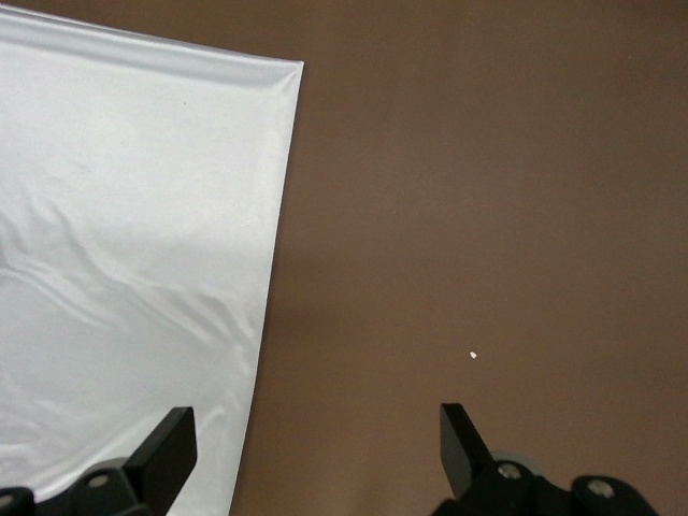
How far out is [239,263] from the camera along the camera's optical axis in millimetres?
575

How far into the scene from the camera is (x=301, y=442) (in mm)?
603

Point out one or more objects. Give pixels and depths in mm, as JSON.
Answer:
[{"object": "cloth", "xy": [129, 215], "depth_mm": 568}]

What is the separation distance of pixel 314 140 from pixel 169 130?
0.642 feet

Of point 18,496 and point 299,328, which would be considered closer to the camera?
point 18,496

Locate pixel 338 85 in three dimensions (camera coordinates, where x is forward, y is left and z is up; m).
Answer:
(0.553, 0.011, 0.233)

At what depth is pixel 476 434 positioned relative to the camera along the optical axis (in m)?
0.125

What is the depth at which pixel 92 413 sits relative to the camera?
0.594 m

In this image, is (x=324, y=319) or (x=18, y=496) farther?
(x=324, y=319)

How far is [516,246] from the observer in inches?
22.66

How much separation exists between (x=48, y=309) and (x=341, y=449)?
0.460 meters

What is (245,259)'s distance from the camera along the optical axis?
0.575m

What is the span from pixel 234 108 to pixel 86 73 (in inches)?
7.94

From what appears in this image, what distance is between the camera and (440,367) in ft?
1.943

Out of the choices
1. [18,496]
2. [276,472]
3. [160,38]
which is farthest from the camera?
[276,472]

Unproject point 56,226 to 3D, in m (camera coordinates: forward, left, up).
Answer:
(0.567, 0.399, 0.046)

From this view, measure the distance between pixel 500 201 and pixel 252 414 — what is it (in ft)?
1.515

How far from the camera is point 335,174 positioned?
0.565 m
